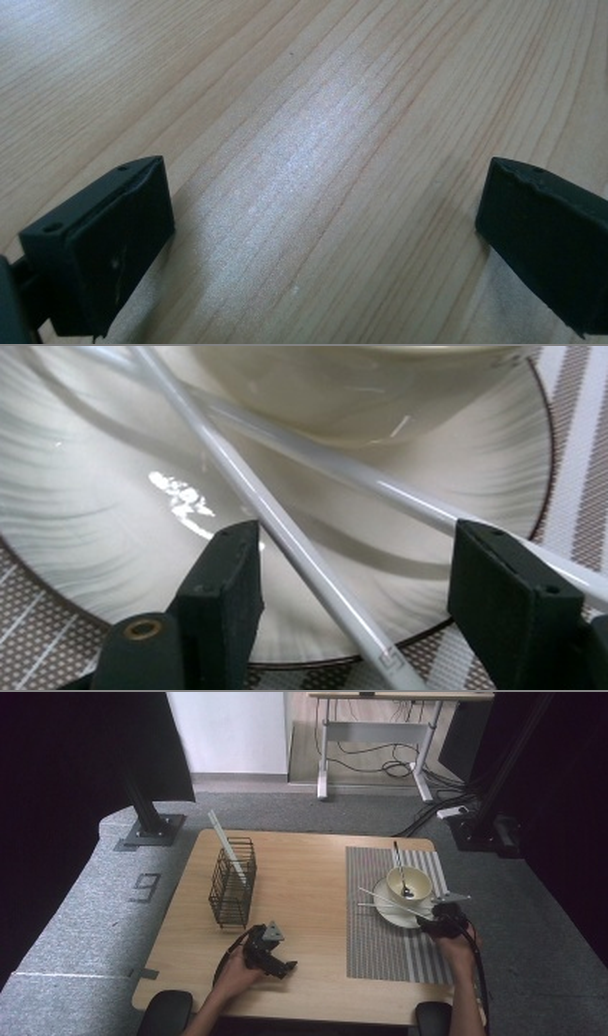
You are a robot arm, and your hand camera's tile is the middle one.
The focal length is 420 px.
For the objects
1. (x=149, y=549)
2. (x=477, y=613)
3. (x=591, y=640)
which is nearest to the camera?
(x=591, y=640)

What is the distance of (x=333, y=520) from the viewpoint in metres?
0.140

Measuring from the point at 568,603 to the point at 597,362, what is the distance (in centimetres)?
19.4

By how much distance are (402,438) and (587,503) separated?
92 mm

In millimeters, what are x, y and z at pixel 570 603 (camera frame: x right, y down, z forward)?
(42, 14, 64)

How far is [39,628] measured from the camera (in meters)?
0.124

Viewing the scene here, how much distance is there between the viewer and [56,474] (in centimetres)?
13.1

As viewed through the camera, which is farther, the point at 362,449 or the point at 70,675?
the point at 362,449

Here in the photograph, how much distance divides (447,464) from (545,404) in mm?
37

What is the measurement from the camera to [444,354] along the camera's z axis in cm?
8.4

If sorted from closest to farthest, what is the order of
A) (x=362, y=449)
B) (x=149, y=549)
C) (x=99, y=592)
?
(x=99, y=592) → (x=149, y=549) → (x=362, y=449)

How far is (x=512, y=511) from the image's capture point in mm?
128

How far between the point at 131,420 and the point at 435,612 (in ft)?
0.392

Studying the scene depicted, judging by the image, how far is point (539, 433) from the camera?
0.136m

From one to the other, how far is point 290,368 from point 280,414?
2.2 centimetres

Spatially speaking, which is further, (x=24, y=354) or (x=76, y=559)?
(x=24, y=354)

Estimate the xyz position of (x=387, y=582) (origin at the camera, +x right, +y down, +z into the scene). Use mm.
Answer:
(26, 20, 128)

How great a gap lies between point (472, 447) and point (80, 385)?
14.1 centimetres

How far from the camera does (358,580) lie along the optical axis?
129mm

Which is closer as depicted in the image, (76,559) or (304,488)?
(76,559)

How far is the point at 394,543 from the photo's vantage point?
0.137 metres

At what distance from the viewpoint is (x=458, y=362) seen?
8.7cm

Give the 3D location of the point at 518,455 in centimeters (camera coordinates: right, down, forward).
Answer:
(7.3, -2.1, 14.0)
